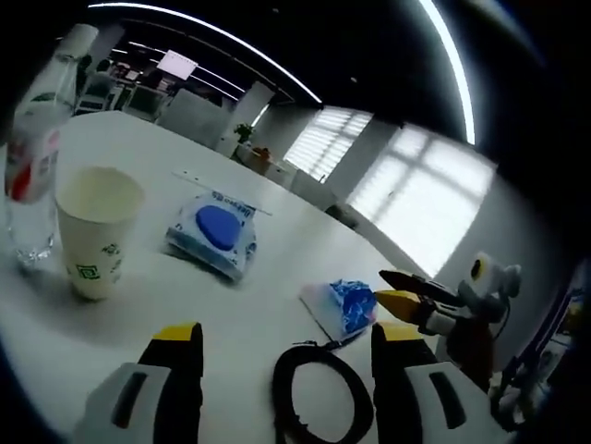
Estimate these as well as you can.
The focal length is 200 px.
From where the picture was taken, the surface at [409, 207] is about 2.05 metres away.
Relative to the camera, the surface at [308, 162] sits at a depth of 3.67 metres.
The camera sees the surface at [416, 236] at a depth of 1.90 metres.
